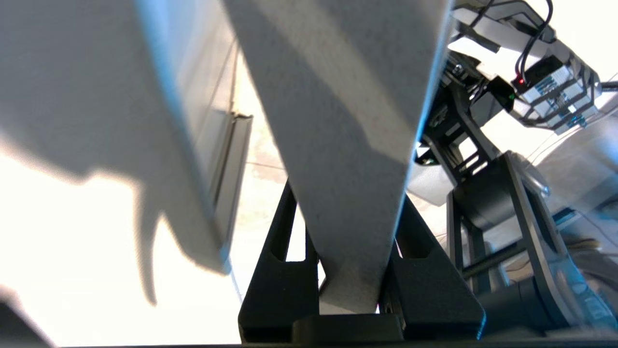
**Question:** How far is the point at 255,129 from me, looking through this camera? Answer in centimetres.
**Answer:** 118.8cm

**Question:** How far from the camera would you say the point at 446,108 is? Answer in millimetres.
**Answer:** 833mm

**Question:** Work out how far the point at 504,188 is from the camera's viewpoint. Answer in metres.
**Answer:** 0.621m

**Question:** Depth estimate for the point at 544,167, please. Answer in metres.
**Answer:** 1.329m

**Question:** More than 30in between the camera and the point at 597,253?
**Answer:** yes

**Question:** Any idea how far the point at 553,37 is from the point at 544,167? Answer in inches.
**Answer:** 32.6in

